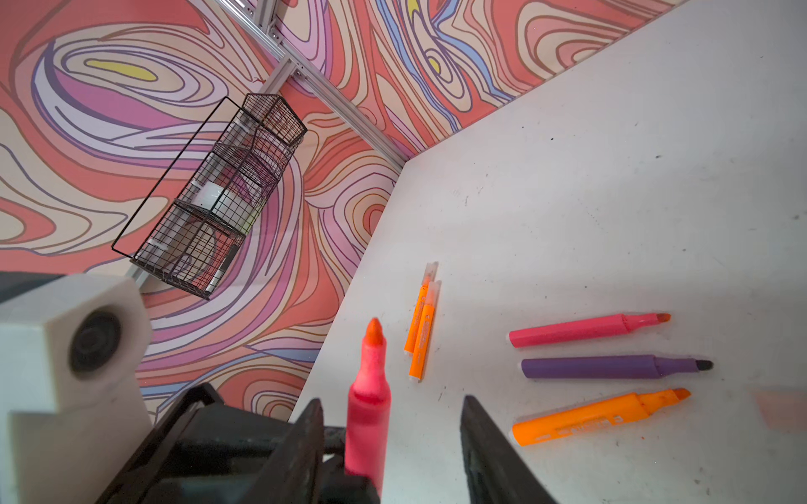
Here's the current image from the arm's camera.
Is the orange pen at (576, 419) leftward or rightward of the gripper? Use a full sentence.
Measured against the claw, the orange pen at (576, 419) lies right.
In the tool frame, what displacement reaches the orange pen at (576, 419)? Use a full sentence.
In the end effector's frame, the offset from the fingertips to the orange pen at (576, 419) is 5.6 in right, 4.3 in down and 2.8 in forward.
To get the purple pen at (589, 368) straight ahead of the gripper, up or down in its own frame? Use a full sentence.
For pointing at the purple pen at (589, 368), the required vertical shift in the tool frame is down.
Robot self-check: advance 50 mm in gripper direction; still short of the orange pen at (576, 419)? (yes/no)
Yes
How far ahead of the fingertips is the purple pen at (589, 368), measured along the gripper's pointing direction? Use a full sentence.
The fingertips would draw level with the purple pen at (589, 368) after a forward move of 3.7 in.
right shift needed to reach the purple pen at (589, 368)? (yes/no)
Yes
